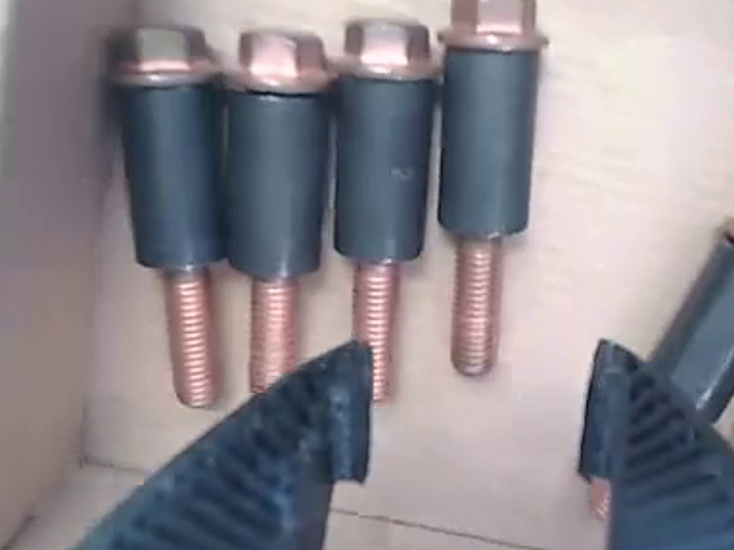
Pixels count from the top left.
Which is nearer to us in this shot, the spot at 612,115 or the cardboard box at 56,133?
The cardboard box at 56,133 is closer.
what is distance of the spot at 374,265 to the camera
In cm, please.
17.1 cm.
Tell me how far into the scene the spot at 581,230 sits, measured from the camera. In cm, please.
It's 17.9 cm away.
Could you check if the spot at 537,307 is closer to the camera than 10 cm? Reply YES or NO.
NO
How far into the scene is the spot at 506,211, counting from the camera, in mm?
Depth: 161 mm.
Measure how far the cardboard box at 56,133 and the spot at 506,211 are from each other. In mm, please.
I'd say 80 mm.
